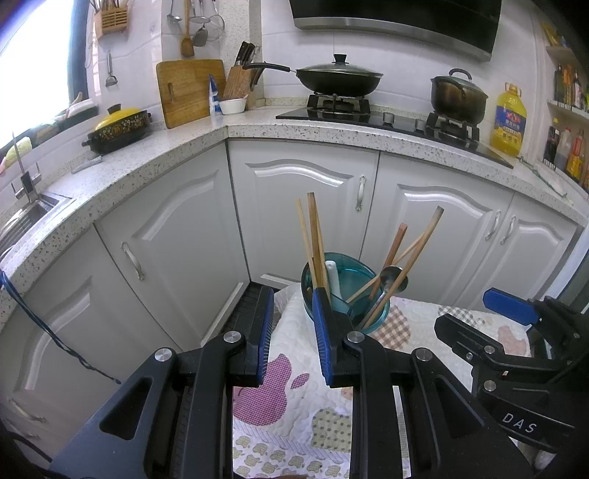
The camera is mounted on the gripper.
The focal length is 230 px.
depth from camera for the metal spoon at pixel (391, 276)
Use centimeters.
27.2 centimeters.

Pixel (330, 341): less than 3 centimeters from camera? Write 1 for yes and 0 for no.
0

